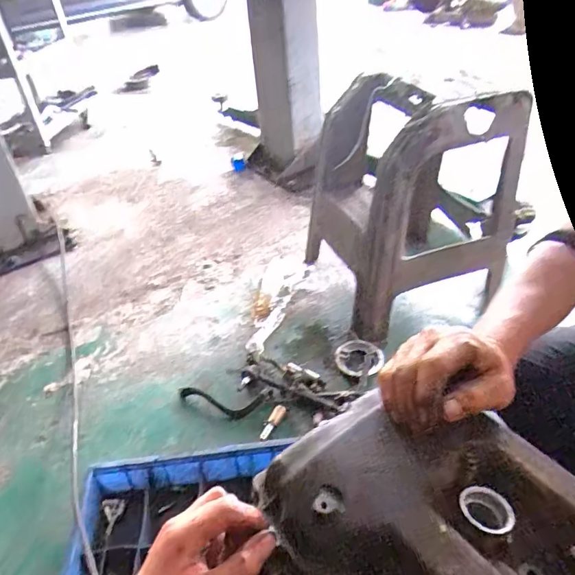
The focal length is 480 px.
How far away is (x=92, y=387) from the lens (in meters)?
1.22

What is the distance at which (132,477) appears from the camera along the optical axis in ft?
3.07

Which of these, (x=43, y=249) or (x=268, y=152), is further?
(x=268, y=152)

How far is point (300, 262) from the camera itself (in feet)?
5.28

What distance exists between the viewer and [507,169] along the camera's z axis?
1236 mm

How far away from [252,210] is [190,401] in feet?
3.15

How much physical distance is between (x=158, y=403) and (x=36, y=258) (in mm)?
793

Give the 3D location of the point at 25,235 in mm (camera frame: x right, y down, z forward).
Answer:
(-922, -182, 1679)

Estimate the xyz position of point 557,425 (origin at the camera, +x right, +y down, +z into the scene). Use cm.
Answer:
(45.6, 23.2, 80.5)

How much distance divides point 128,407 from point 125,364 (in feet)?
0.47

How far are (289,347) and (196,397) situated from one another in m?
0.29

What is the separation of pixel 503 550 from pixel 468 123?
3.199 feet

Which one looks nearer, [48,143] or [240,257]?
[240,257]

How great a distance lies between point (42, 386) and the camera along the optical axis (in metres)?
1.23

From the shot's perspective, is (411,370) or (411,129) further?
(411,129)

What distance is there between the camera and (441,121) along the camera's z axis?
106.9 centimetres

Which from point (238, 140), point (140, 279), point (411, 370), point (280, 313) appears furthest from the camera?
point (238, 140)

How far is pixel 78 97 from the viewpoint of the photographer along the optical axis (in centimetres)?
247.6

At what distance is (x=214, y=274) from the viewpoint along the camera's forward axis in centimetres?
157.8

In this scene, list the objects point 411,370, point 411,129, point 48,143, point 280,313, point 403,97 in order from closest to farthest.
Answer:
1. point 411,370
2. point 411,129
3. point 403,97
4. point 280,313
5. point 48,143

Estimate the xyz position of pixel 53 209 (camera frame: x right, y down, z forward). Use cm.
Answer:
(-91.0, -30.2, 185.2)

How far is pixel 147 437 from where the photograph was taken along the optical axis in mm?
1106

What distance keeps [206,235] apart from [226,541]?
4.885ft
